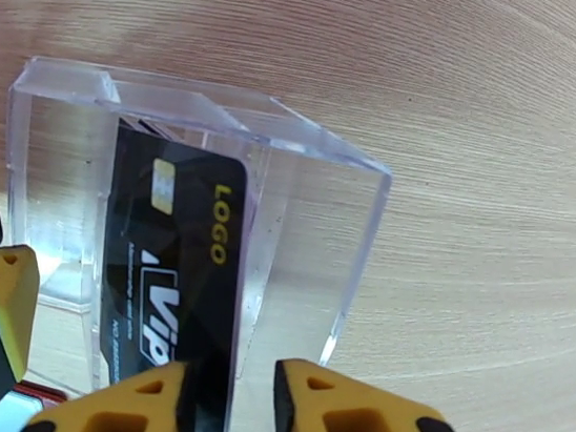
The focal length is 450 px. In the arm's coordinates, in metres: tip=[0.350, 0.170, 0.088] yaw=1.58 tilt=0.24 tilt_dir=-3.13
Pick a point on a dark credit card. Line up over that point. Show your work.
Dark credit card: pixel (176, 204)
Where the gripper would land: (241, 373)
Offset right in the image: about -0.016 m
Offset up in the image: about 0.032 m
Image right, in the arm's axes = (cos(yaw), sin(yaw)) = (cos(1.58), sin(1.58)) = (-0.009, 1.000)
Image up, in the arm's axes = (-sin(yaw), cos(yaw)) = (-1.000, -0.009)
Move = offset right * image right + offset up * image up = -0.016 * (-0.009, 1.000) + 0.032 * (-1.000, -0.009) = (-0.032, -0.016) m
New position = tip + move = (0.350, 0.170) + (-0.032, -0.016) = (0.318, 0.154) m
Length of the move = sqrt((-0.032)^2 + (-0.016)^2) = 0.036 m
Already lined up (within 0.02 m)? 0.036 >= 0.02, so no
